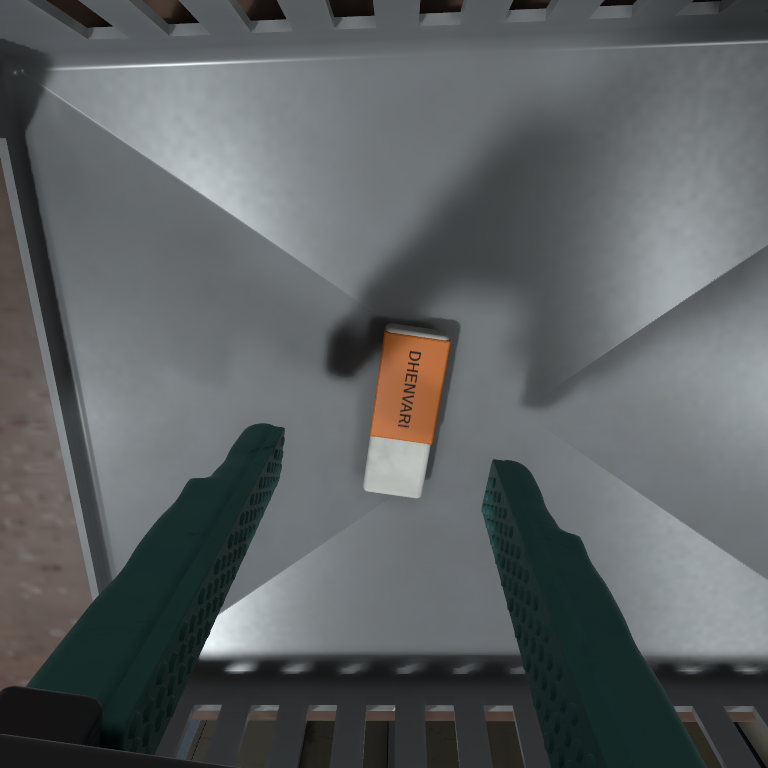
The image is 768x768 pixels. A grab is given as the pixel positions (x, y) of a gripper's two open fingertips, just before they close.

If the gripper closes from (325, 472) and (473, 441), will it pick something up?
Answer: Yes

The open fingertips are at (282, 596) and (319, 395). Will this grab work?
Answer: No

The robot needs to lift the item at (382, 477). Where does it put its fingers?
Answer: [[342, 400], [466, 417]]

